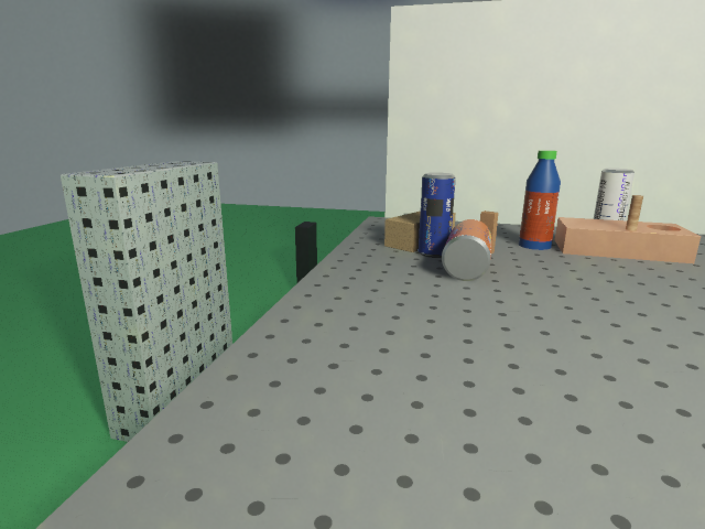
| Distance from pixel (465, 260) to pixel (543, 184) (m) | 0.255 |
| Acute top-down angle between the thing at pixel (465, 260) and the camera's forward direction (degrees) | 18 |
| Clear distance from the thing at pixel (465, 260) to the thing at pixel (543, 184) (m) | 0.117 |
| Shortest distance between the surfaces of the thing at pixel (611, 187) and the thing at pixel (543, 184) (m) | 0.111 |
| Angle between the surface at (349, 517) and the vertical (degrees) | 90 |
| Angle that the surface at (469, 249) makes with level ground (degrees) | 90 |
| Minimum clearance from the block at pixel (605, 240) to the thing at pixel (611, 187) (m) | 0.008 |
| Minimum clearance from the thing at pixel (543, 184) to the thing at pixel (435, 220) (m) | 0.149 |
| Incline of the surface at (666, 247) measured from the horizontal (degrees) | 90 |
